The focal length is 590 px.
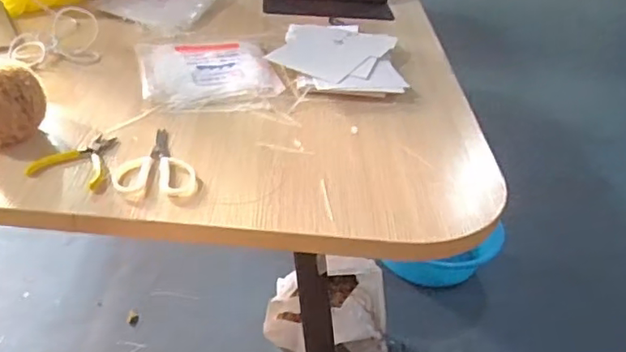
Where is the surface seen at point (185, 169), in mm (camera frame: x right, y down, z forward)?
(-151, -7, 676)

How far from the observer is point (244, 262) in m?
1.571

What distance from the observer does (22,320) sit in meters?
1.366

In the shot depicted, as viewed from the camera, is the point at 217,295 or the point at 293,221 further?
the point at 217,295

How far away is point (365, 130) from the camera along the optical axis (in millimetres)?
813

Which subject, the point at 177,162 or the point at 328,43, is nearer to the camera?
the point at 177,162

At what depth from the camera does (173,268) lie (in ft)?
4.983

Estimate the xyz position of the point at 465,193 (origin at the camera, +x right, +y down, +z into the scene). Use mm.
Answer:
(174, 20, 703)

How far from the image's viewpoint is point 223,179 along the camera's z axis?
0.677m

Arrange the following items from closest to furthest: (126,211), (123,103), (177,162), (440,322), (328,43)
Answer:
(126,211), (177,162), (123,103), (328,43), (440,322)

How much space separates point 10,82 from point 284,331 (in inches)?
33.06

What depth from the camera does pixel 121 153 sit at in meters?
0.687

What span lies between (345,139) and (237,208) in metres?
0.207

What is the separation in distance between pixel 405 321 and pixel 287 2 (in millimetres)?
820

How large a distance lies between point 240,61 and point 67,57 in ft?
0.899

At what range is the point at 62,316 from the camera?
1.392m

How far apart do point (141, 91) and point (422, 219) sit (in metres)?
0.438

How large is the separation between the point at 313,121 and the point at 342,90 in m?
0.097

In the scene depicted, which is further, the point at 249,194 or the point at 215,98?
the point at 215,98

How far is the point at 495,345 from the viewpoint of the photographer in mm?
1572

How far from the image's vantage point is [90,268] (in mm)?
1531

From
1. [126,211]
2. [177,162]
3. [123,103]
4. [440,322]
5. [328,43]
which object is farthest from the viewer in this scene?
[440,322]

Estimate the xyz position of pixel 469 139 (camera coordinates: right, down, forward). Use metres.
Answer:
(0.203, -0.048, 0.802)
